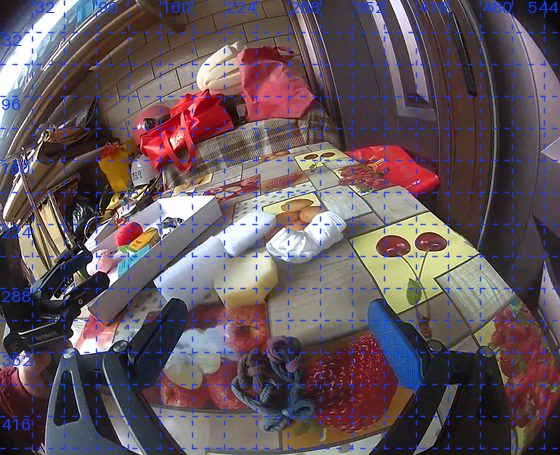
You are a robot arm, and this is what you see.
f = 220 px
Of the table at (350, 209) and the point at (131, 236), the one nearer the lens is the table at (350, 209).
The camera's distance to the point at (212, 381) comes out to 146 millimetres.
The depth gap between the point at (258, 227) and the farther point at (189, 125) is 393 millimetres.
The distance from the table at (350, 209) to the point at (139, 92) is 1320 millimetres.
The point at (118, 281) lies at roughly 237 millimetres from the camera.
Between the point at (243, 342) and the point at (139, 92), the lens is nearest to the point at (243, 342).
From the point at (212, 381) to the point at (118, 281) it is 200 millimetres.
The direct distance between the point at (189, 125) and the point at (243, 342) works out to 794 millimetres.
